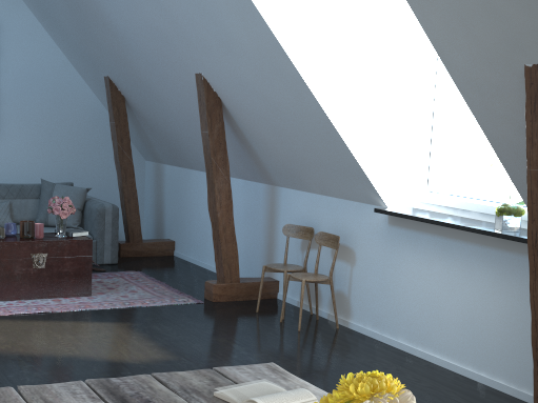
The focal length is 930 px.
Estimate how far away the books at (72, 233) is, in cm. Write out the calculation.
Edge pixels: (55, 233), (88, 233)
Physical size ≈ 28.9 cm
Apparent size = 88 − 55 = 33 px
Depth = focal length × physical size ÷ apparent size = 930 × 28.9 ÷ 33 = 814.5 cm
